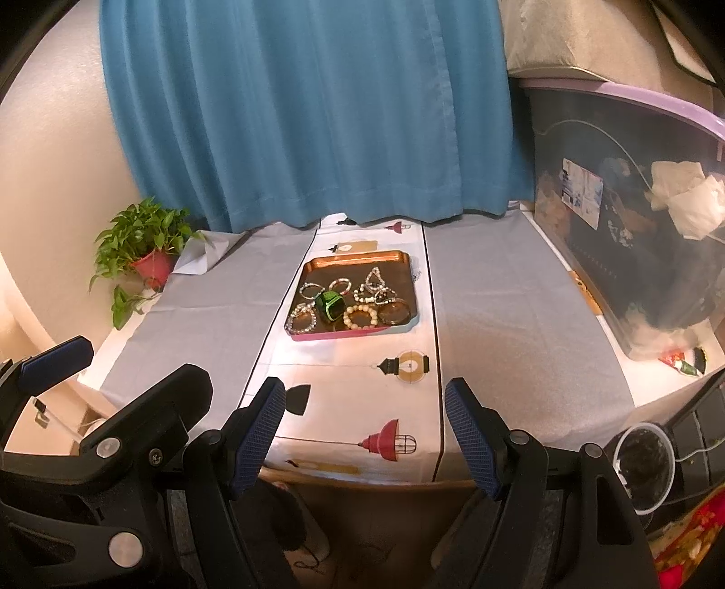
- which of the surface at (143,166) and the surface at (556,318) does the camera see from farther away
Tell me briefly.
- The surface at (143,166) is the more distant one.
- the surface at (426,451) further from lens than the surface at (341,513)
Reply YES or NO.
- NO
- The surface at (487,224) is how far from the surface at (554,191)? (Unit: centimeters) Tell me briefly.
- It comes to 23.3 cm.
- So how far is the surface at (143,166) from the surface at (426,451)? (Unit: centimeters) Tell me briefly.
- roughly 118.6 cm
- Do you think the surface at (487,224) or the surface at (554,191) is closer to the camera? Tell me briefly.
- The surface at (554,191) is closer.
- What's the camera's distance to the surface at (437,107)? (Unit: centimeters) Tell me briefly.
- The depth is 52.8 cm.
